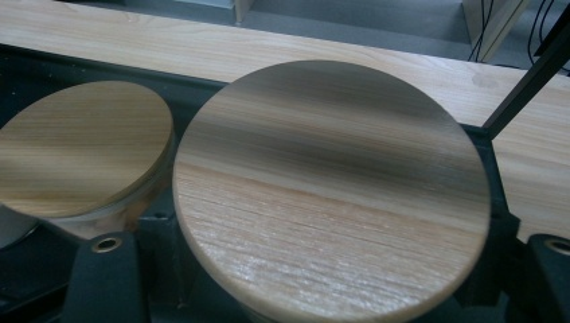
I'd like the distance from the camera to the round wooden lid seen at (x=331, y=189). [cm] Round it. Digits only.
7
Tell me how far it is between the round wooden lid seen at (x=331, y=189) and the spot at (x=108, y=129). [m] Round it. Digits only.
0.09
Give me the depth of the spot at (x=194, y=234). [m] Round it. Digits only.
0.06
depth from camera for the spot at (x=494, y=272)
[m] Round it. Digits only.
0.07
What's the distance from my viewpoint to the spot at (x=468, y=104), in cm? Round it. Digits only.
27
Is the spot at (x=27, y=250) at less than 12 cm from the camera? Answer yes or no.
no
